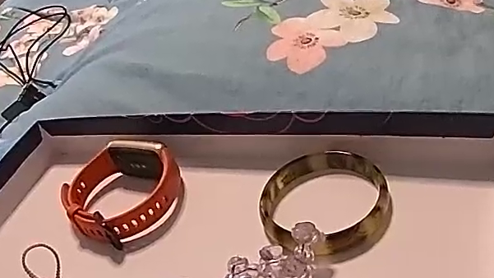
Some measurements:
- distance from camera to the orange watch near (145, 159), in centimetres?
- 28.3 cm
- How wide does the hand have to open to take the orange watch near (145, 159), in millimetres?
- 66 mm
